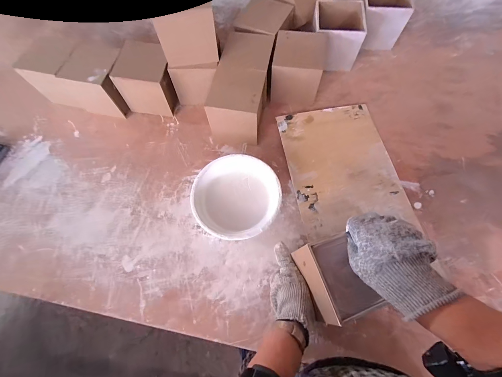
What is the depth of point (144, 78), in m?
0.506
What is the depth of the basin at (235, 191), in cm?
47.8
